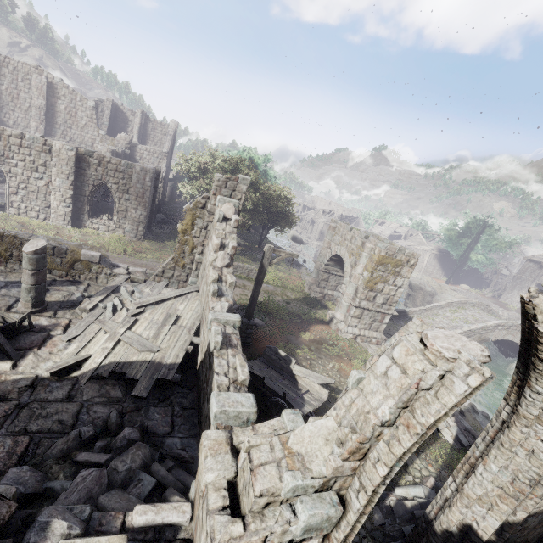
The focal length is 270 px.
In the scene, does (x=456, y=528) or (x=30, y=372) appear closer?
(x=456, y=528)

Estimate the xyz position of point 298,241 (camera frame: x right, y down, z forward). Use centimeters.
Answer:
(580, -653, 5891)

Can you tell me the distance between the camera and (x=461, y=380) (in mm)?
2721

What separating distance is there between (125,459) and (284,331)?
10540mm

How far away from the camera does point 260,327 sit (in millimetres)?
14594

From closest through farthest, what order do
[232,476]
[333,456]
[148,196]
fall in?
[333,456]
[232,476]
[148,196]

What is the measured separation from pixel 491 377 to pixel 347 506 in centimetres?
219

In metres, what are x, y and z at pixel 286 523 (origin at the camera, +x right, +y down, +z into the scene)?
(0.16, 2.65, 2.86)

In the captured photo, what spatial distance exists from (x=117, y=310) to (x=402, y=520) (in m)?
9.93

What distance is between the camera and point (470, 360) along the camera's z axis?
279 cm

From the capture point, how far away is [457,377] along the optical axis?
276 cm

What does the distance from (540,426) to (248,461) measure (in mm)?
4361

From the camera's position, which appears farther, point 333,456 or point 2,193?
point 2,193

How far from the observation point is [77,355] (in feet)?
24.4

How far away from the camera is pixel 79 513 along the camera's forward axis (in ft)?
10.8

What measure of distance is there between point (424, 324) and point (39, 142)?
25039mm

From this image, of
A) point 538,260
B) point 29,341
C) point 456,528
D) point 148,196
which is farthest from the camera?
point 538,260

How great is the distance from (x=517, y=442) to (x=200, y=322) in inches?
313

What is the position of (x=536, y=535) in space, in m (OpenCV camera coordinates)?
(5.53, 5.51, 5.66)

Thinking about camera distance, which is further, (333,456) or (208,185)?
(208,185)

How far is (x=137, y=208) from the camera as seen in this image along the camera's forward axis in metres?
21.2

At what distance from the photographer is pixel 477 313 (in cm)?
2445

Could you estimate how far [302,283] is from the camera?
22.8 metres
